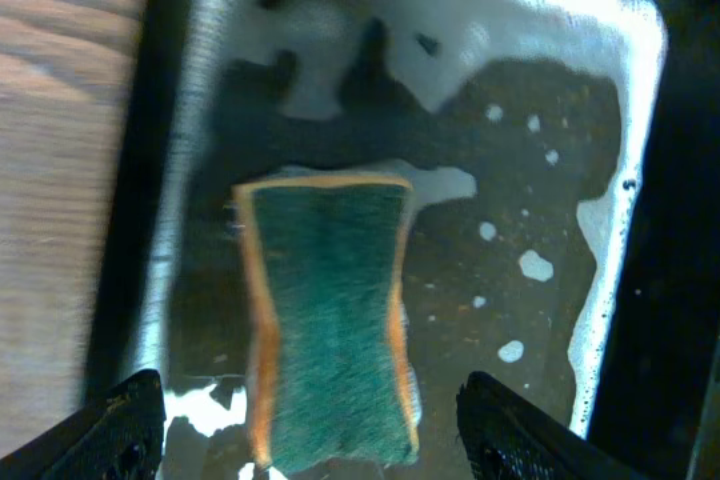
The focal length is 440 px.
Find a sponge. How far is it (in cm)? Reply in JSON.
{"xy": [334, 406], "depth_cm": 13.4}
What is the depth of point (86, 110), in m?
0.150
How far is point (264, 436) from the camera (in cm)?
13.4
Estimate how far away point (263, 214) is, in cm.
13.0
